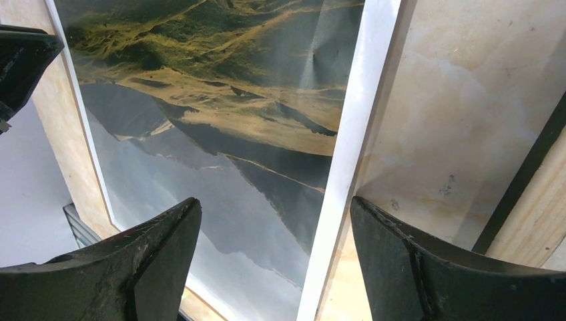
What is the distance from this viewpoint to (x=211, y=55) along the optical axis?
0.17 m

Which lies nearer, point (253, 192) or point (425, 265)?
point (425, 265)

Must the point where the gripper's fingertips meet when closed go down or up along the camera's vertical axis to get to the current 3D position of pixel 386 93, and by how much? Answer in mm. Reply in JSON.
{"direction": "up", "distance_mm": 49}

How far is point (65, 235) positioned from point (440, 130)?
0.69 m

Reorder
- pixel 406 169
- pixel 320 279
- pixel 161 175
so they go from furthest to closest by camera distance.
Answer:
pixel 161 175, pixel 320 279, pixel 406 169

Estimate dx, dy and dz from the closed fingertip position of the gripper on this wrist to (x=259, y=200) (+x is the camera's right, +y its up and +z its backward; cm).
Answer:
(-1.2, -0.5, -4.7)

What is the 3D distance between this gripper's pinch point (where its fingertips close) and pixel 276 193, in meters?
0.04

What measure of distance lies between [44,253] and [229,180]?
0.56 m

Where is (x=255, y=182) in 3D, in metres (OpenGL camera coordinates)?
(-0.018, -0.014, -0.191)

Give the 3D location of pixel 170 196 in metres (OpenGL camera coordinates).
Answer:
(-0.106, -0.032, -0.270)

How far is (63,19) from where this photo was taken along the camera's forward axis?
10.02 inches

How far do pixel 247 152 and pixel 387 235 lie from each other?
107mm

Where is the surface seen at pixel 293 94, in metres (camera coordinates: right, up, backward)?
(0.005, 0.034, -0.147)

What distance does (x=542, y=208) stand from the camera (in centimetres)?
10.4

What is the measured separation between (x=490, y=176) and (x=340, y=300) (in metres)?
0.12

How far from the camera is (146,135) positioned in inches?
9.85

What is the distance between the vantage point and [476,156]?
110 mm

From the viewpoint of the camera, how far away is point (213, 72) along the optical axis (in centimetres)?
17.3

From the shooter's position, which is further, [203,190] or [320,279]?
[203,190]

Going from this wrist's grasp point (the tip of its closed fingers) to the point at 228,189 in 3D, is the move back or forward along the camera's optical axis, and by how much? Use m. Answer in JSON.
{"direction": "forward", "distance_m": 0.063}

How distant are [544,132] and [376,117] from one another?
0.06 m

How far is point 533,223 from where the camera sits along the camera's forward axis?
0.11 m

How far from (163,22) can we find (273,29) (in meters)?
0.09

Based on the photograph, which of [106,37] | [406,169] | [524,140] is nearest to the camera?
[524,140]

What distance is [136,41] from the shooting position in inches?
8.09

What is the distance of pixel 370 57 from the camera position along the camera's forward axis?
118mm

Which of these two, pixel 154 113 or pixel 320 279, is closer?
pixel 320 279
